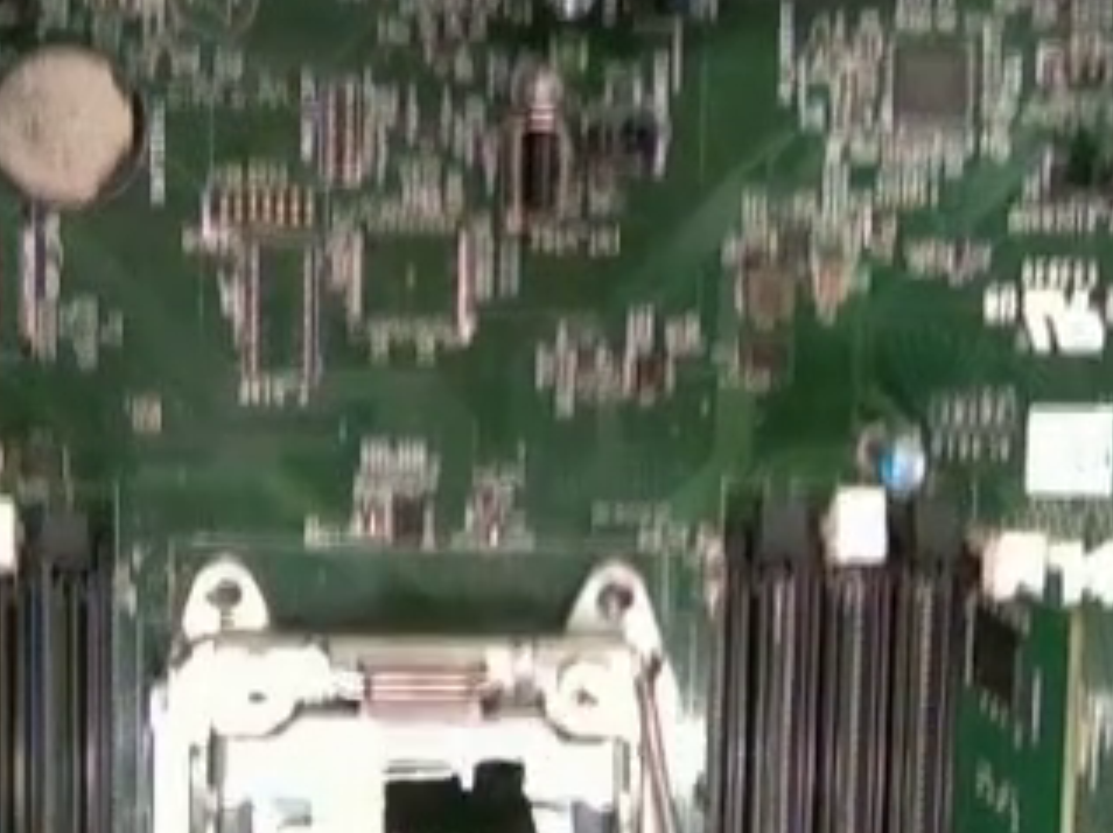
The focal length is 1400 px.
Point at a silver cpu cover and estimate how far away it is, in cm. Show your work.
Pixel: (285, 726)
Opposite edges: (152, 764), (670, 764)
Span in pixels = 670 - 152 = 518 px
True span ≈ 7.4 cm
Depth = focal length × true span / span in pixels = 1400 × 7.4 / 518 = 20.0 cm
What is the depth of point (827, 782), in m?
0.199
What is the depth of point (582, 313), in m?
0.199
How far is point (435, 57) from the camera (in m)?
0.197
